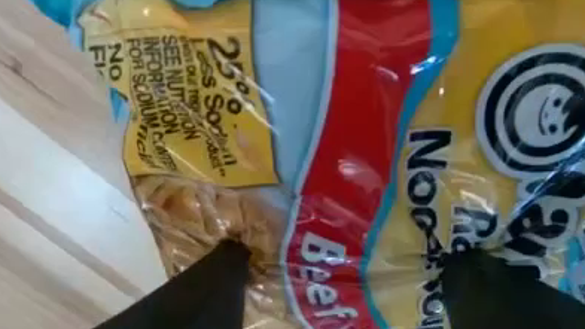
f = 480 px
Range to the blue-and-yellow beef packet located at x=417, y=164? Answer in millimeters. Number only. 83
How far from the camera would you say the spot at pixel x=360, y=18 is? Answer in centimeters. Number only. 7.4
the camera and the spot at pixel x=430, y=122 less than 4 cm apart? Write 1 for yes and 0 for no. 0
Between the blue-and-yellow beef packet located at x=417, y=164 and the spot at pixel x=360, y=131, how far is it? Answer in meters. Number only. 0.012
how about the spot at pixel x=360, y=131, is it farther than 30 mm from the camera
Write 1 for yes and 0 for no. 1
